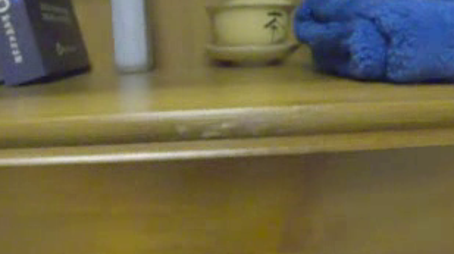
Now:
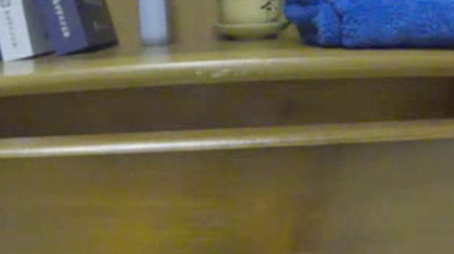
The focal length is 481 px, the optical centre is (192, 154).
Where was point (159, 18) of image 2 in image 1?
[138, 38]
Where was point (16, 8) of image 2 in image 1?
out of view
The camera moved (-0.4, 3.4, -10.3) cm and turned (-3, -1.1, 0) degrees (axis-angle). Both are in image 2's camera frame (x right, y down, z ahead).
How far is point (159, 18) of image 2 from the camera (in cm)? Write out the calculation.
In image 1: (138, 38)
Lens distortion: too large to triangulate
Depth by eye ≈ 50.1 cm
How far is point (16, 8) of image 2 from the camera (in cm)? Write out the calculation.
In image 1: out of view, so can't triangulate
Depth by eye ≈ 43.9 cm
